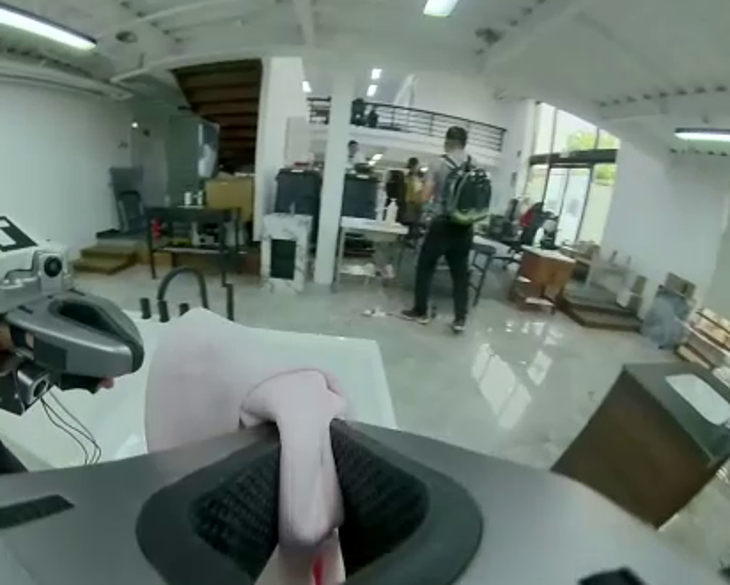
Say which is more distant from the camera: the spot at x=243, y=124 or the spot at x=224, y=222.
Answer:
spot at x=243, y=124
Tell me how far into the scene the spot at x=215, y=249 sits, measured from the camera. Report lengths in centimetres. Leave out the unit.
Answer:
280
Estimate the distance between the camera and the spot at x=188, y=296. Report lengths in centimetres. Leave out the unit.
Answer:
230
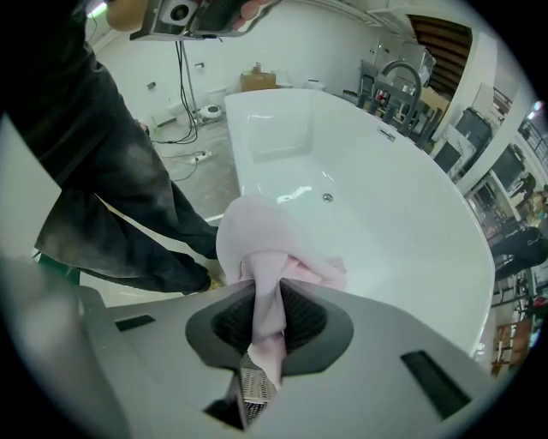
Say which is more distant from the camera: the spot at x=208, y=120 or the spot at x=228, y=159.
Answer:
spot at x=208, y=120
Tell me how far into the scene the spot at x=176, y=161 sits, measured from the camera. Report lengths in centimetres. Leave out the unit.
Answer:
116
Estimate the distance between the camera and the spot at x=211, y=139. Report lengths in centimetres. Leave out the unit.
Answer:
134
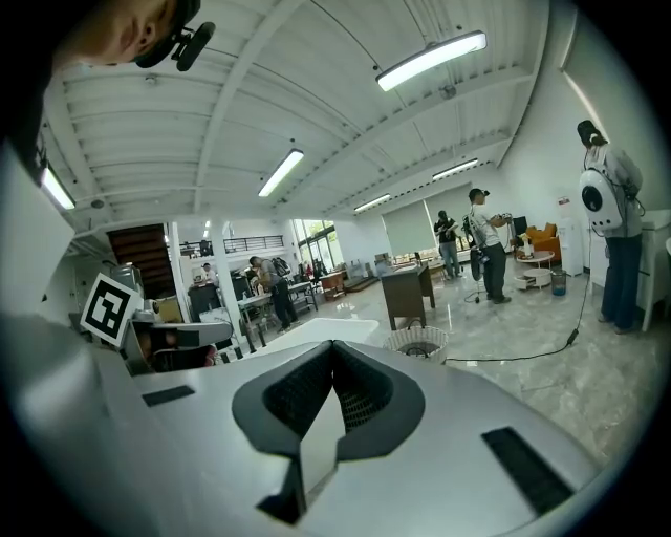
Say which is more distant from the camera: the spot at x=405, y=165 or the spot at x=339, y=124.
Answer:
spot at x=405, y=165
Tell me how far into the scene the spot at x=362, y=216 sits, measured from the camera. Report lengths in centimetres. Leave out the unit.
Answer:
545
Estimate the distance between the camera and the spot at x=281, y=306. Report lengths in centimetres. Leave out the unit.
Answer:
312
